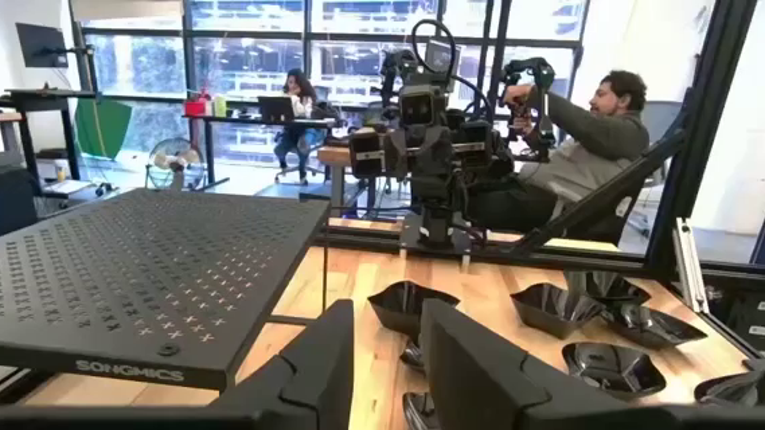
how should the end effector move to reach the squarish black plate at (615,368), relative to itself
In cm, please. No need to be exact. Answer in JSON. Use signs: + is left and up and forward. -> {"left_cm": -26, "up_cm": -21, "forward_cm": 27}
